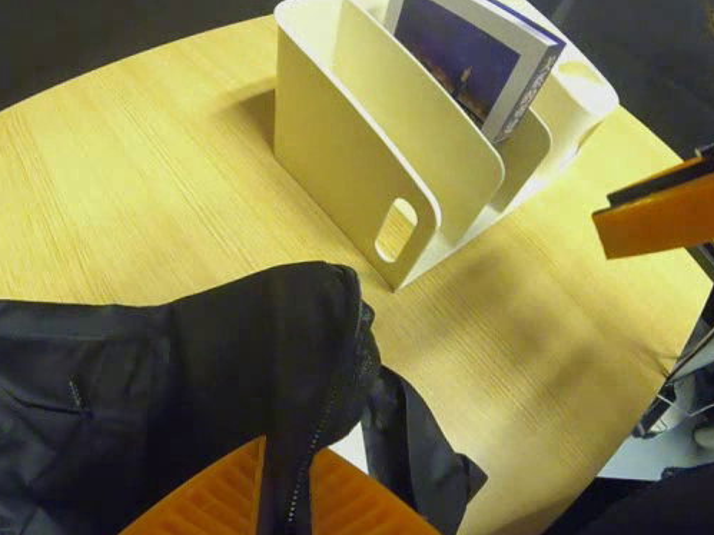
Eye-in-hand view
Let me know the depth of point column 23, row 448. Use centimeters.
Its depth is about 24.3 cm.
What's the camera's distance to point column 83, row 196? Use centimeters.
Estimated at 41.8 cm.
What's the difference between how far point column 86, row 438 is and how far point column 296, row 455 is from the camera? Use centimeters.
Close to 14.2 cm.
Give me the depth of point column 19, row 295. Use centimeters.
Roughly 35.1 cm from the viewpoint.
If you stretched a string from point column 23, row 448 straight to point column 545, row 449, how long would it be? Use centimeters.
That's roughly 45.2 cm.
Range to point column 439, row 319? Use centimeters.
Depth: 43.3 cm.
